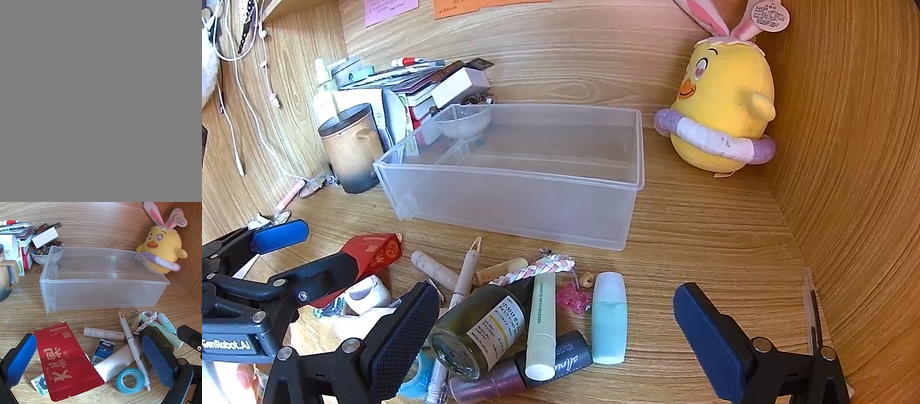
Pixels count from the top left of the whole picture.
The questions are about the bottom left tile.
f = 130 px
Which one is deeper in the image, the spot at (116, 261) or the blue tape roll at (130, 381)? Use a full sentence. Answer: Of the blue tape roll at (130, 381) and the spot at (116, 261), the one sitting further away is the spot at (116, 261).
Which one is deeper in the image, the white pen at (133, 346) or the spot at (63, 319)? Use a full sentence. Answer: Of the spot at (63, 319) and the white pen at (133, 346), the one sitting further away is the spot at (63, 319).
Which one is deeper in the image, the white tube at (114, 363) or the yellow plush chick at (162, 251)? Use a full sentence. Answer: Of the yellow plush chick at (162, 251) and the white tube at (114, 363), the one sitting further away is the yellow plush chick.
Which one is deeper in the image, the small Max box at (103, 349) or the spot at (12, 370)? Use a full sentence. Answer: Of the spot at (12, 370) and the small Max box at (103, 349), the one sitting further away is the small Max box at (103, 349).
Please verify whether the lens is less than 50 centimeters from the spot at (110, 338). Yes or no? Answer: yes
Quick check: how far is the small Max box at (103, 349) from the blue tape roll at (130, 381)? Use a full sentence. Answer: Between the small Max box at (103, 349) and the blue tape roll at (130, 381), the distance is 66 millimeters.
